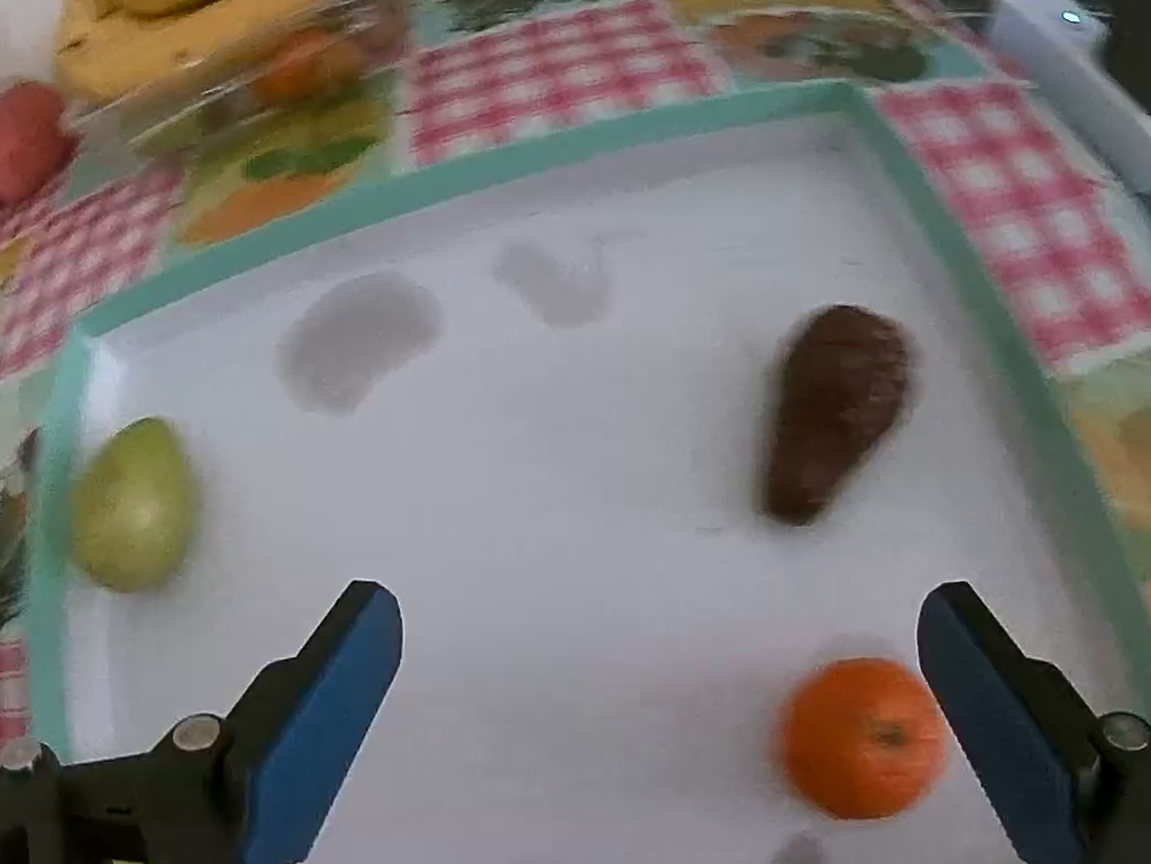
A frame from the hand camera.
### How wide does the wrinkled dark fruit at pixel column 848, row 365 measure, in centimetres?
2.7cm, roughly.

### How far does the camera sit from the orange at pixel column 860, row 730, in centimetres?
Approximately 12.0cm.

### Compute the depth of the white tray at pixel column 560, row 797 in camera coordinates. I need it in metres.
About 0.142m from the camera.

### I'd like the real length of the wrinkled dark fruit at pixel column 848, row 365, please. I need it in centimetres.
It comes to about 5.5cm.

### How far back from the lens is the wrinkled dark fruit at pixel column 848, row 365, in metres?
0.160m, roughly.

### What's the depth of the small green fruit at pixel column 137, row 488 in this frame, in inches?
5.9in from the camera.

